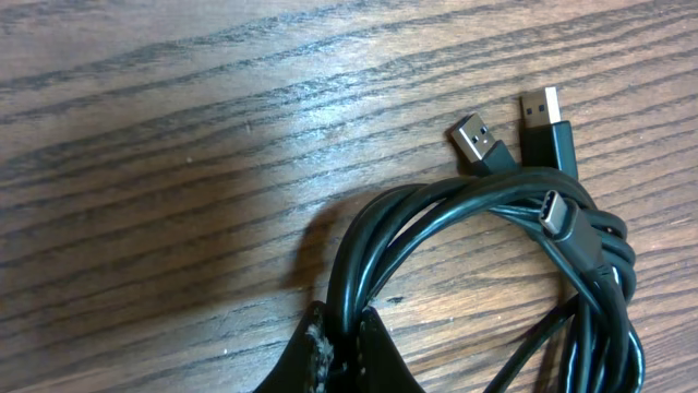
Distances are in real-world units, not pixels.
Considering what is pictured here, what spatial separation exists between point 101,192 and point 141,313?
36 mm

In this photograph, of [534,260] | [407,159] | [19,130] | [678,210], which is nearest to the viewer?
[19,130]

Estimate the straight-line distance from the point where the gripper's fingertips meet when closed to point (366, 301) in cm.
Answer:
1.3

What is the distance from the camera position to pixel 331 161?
0.364 feet

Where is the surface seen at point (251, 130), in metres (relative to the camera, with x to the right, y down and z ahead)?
(-0.029, -0.019, 0.103)

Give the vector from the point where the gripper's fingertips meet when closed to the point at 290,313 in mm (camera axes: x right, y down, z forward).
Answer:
(-18, 3, 18)

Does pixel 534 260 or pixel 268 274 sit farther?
pixel 534 260

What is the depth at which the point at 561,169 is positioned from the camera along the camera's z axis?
120 millimetres

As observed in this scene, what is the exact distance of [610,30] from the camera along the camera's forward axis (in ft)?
0.449

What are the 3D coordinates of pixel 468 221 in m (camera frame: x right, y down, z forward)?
(0.043, 0.009, 0.128)

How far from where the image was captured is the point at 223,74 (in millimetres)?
99

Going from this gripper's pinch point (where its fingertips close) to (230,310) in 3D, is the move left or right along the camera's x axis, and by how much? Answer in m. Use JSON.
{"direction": "left", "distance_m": 0.035}

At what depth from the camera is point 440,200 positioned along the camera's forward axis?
103 mm

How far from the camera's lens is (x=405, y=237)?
0.308 ft

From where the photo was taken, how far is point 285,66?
0.103m

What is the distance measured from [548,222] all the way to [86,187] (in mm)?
124

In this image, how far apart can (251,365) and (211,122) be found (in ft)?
0.247

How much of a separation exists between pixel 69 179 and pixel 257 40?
6.2cm

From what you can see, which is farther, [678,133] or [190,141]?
[678,133]

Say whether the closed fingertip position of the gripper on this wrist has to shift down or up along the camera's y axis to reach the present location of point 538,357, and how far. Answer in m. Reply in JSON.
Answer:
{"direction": "down", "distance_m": 0.033}

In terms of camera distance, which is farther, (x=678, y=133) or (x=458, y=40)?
(x=678, y=133)

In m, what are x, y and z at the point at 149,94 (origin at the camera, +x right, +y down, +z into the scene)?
(-0.053, -0.028, 0.094)

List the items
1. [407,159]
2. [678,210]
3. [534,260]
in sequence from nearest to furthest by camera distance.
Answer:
[407,159]
[534,260]
[678,210]

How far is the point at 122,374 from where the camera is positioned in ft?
0.330

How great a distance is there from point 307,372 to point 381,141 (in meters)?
0.075

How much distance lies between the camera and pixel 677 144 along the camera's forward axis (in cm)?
15.6
